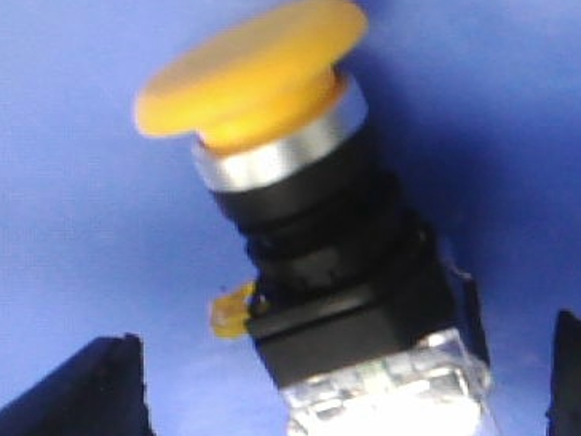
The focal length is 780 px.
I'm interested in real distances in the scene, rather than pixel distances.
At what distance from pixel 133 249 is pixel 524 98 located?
84 mm

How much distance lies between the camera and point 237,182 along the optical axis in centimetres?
12.2

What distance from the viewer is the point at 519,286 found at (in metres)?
0.151

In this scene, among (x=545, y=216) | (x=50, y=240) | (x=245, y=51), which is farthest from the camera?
(x=50, y=240)

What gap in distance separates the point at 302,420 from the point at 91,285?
0.058 metres

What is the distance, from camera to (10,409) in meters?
0.093

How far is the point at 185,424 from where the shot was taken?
18.1 centimetres

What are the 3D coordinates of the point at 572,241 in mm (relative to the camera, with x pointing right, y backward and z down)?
(53, -145, 5)

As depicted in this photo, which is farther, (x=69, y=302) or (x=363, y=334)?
(x=69, y=302)

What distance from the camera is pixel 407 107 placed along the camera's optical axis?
14.2 centimetres

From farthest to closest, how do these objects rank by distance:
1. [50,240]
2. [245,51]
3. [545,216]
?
1. [50,240]
2. [545,216]
3. [245,51]

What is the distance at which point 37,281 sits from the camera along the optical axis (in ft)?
0.562

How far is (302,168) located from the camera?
0.391 ft

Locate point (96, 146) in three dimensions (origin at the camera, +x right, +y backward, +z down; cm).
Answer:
(-3.8, -15.7, -1.4)

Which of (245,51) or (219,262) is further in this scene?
(219,262)

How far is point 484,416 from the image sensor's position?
0.440 feet

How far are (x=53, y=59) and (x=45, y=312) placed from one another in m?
0.055

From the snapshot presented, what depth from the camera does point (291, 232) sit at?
0.125 m

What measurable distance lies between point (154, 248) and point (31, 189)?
27mm

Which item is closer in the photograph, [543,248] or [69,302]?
[543,248]

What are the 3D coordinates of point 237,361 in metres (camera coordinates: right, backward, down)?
(-0.012, -0.173, 0.031)

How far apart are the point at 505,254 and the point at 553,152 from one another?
0.022 m
